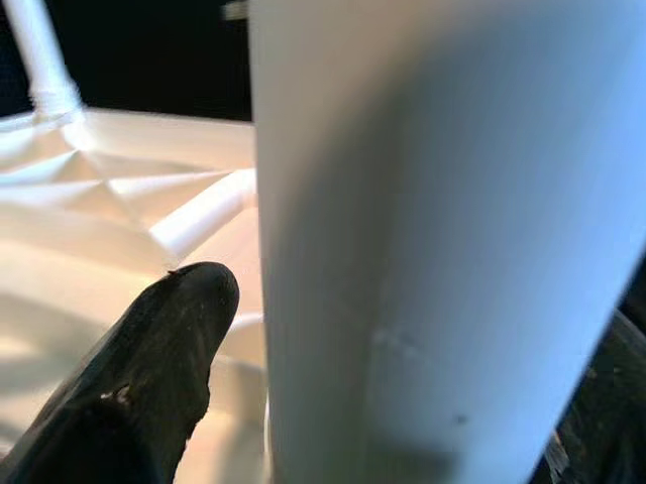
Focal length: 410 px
Question: Is the spot at pixel x=144, y=323 farther from the camera than the spot at pixel x=234, y=449, or is it the other way around?
Answer: The spot at pixel x=234, y=449.

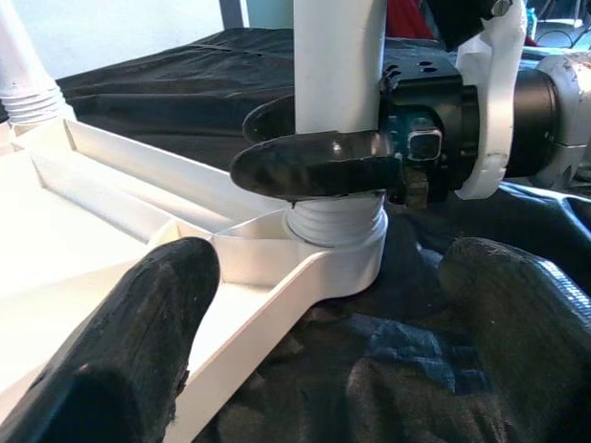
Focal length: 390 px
Question: Is the spot at pixel x=404, y=157 farther from the camera than the spot at pixel x=159, y=13, or is it the other way around?
Answer: The spot at pixel x=159, y=13.

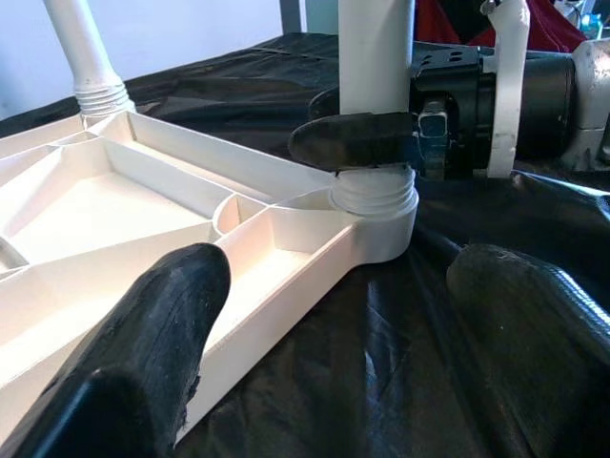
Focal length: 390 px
Question: Is the spot at pixel x=487, y=143 farther from the camera than the spot at pixel x=8, y=142, or is it the other way around?
Answer: The spot at pixel x=8, y=142.

